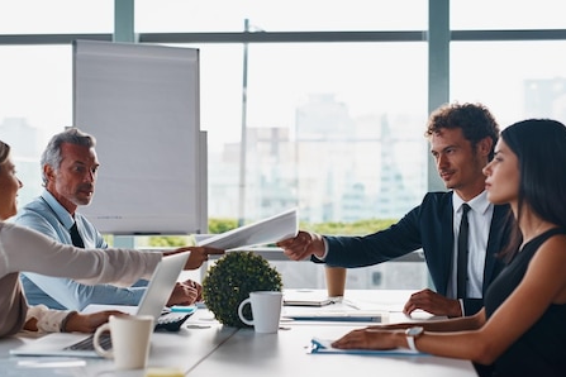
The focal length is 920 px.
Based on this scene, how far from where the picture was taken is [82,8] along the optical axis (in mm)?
6083

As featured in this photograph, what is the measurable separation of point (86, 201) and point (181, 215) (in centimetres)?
175

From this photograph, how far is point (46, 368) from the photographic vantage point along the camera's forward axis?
77.1 inches

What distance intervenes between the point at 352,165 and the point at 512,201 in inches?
141

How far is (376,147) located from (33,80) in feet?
7.79

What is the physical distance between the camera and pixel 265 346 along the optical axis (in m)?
2.42

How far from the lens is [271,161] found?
6.16 m

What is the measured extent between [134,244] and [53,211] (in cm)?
253

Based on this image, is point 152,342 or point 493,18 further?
point 493,18

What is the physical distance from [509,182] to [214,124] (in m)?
3.80

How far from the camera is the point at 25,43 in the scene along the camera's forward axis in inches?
240

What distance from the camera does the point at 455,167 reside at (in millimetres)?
3521

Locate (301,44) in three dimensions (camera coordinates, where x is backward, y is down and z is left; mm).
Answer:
(-6054, -949, -125)

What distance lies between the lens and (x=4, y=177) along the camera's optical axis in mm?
2573

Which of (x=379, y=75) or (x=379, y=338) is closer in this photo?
(x=379, y=338)

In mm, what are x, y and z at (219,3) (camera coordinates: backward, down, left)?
(-6053, -1228, 419)

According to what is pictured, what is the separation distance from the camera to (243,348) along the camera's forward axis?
2.38 meters

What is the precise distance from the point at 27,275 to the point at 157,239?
2838mm

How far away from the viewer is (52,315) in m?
2.60

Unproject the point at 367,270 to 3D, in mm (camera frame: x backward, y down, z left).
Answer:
(-5971, 530, -549)

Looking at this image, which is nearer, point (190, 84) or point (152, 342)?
point (152, 342)
